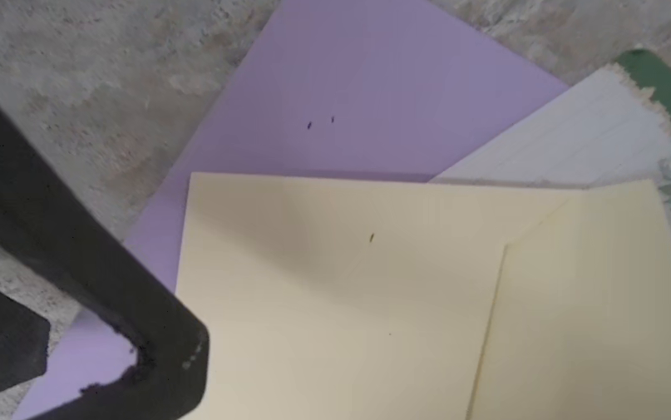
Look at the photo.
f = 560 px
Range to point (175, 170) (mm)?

About 185 mm.

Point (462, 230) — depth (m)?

Point (462, 230) sits about 0.160 m away.

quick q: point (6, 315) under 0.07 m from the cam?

Nope.

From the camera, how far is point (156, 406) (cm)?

9.1 cm.

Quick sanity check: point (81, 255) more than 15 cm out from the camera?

Nope.

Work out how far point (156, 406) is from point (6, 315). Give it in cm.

About 6.3 cm, straight-line.

